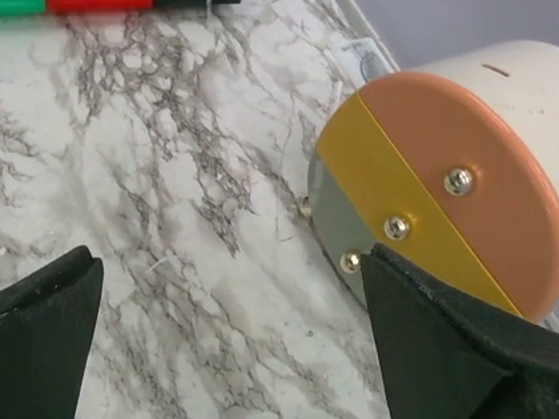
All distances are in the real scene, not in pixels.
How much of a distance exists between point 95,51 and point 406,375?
1.827 ft

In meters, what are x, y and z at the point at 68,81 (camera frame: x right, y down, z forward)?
(-0.225, -0.136, 0.537)

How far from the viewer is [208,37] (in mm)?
644

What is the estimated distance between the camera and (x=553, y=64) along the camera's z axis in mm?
431

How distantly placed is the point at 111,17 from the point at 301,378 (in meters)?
0.457

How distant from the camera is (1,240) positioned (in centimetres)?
43.9

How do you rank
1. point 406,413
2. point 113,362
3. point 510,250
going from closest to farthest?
point 406,413 → point 510,250 → point 113,362

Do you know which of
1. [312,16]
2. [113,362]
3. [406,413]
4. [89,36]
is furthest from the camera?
[312,16]

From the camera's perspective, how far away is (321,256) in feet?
1.830

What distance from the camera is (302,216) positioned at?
57.3cm

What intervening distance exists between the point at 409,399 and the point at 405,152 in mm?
323

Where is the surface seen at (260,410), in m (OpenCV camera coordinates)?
(-0.017, 0.175, 0.460)

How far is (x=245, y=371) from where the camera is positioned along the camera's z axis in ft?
1.541

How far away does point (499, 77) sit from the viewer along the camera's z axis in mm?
392

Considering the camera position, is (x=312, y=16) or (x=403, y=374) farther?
(x=312, y=16)

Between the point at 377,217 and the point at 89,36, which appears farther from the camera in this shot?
the point at 89,36

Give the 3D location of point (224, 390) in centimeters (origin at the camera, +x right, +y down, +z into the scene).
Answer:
(-4.8, 15.7, 45.5)

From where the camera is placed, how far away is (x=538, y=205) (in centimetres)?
34.9

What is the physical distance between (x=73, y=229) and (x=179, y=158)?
0.134 metres

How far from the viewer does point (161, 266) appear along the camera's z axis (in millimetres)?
485

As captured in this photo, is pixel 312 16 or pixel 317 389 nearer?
pixel 317 389

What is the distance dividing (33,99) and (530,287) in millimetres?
477

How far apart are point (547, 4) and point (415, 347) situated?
585 millimetres
